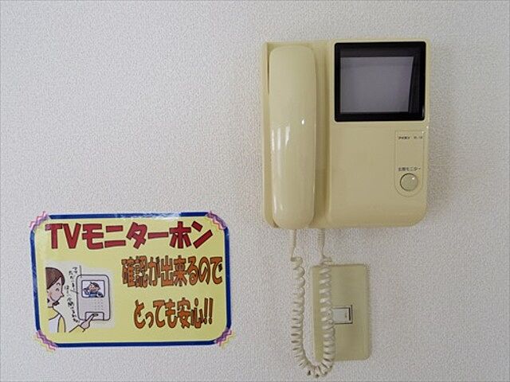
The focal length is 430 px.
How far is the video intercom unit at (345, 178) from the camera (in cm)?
49.4
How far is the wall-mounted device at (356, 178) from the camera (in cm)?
49.4
